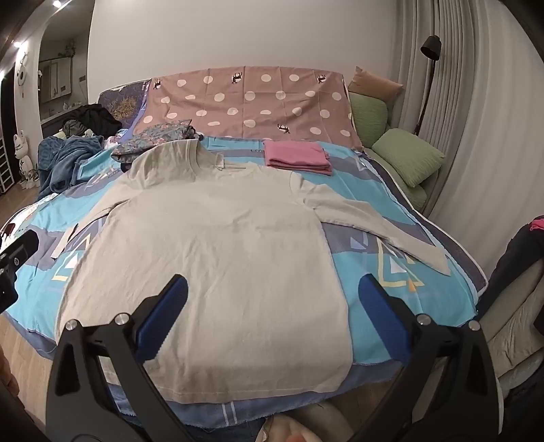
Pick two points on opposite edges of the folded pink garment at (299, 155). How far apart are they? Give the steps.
Physical size ≈ 19.8 cm
Edges: (263, 151), (328, 159)
Apparent size = √((328 - 263)² + (159 - 151)²) = 65 px
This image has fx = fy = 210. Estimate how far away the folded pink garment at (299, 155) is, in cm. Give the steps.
Depth = focal length × physical size / apparent size = 210 × 19.8 / 65 = 64.0 cm
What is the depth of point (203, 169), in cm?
51.1
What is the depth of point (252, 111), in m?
1.165
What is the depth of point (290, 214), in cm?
39.3
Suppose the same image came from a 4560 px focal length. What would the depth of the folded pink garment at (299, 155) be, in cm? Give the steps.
Depth = focal length × physical size / apparent size = 4560 × 19.8 / 65 = 1389.0 cm
